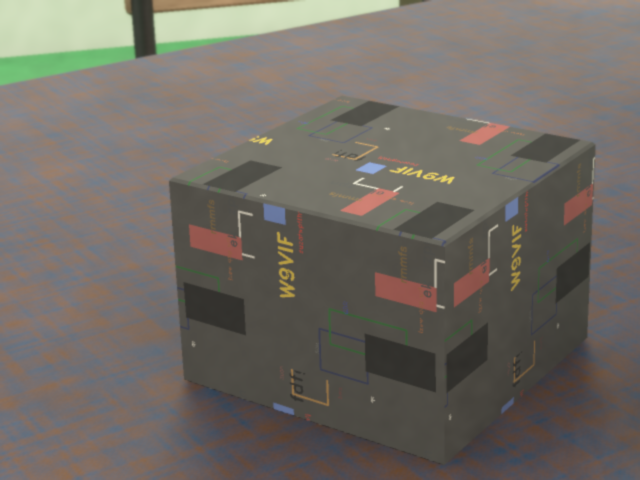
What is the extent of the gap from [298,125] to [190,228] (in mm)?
53

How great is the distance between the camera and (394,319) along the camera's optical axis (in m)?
0.37

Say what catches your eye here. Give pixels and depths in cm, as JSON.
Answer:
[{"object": "box", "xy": [385, 269], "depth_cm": 36.9}]

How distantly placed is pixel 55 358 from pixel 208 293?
0.06m

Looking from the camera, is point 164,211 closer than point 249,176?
No

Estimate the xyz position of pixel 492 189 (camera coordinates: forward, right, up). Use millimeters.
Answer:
(387, 44, 13)

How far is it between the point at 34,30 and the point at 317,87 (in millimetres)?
3173

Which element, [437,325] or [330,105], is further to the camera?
[330,105]

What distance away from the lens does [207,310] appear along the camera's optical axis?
0.41 metres

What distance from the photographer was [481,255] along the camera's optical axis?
0.37 metres

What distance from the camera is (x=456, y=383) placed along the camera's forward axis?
0.38 m

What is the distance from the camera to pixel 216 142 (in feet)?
2.00

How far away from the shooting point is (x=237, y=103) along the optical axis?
653 millimetres

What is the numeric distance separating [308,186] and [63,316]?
4.44 inches

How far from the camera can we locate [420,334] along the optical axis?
370mm

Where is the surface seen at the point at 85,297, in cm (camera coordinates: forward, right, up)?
(47.9, -7.4, -1.8)

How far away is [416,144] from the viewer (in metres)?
0.42

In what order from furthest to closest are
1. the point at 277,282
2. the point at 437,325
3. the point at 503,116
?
the point at 503,116
the point at 277,282
the point at 437,325
